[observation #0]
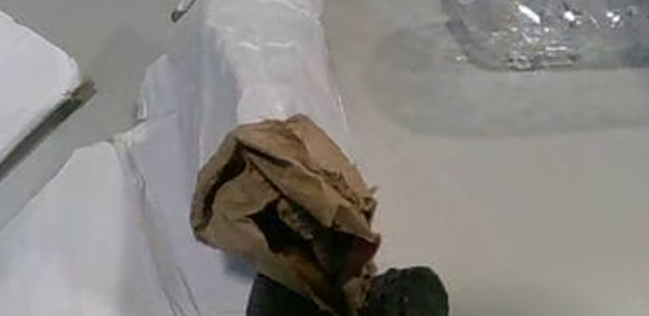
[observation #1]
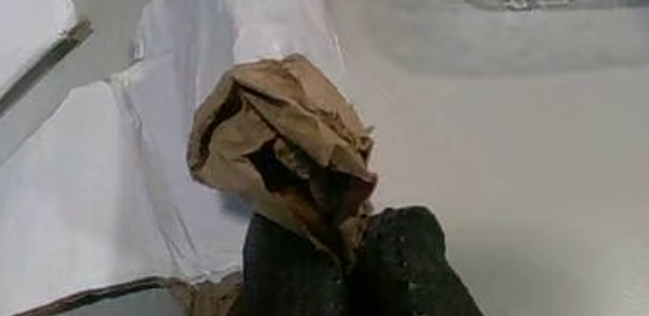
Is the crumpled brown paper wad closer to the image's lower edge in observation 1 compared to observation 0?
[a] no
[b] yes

[a] no

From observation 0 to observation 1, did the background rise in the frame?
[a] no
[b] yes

[b] yes

